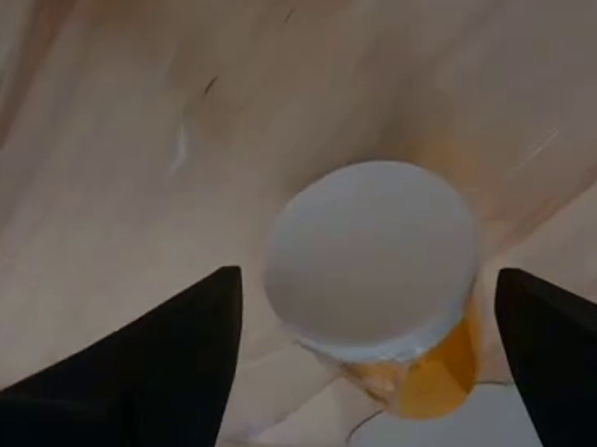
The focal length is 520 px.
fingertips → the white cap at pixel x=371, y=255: 1.1 centimeters
